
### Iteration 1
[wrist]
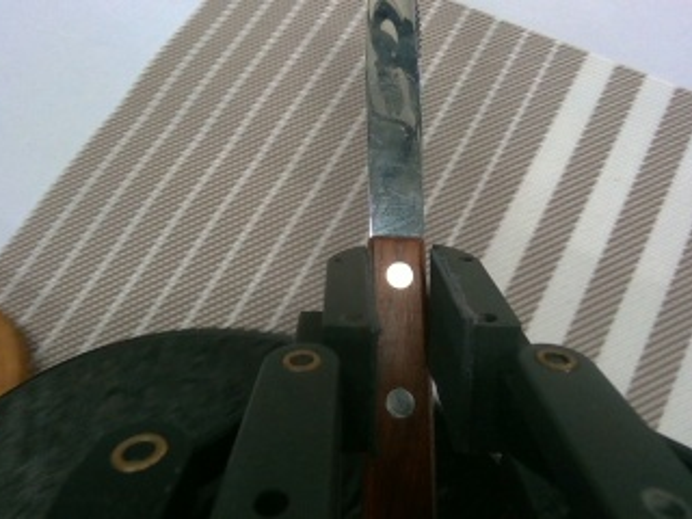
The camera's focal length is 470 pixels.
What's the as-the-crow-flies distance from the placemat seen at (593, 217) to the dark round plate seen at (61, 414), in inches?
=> 6.9 inches
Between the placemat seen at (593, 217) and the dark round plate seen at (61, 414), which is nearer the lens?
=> the dark round plate
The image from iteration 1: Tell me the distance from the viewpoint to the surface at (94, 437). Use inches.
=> 5.1 inches
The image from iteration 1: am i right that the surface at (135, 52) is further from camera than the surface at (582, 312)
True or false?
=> true

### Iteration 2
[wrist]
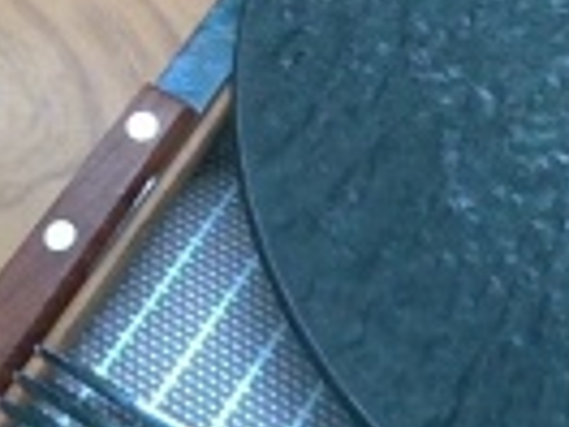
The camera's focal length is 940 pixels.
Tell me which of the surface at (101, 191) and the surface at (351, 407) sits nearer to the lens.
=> the surface at (351, 407)
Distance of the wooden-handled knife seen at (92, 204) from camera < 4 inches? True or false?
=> false
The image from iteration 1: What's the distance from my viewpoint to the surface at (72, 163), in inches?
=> 7.1 inches
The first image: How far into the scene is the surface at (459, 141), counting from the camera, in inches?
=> 6.7 inches
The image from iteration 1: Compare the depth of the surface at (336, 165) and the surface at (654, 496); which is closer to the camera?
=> the surface at (654, 496)
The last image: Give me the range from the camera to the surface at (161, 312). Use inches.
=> 7.5 inches
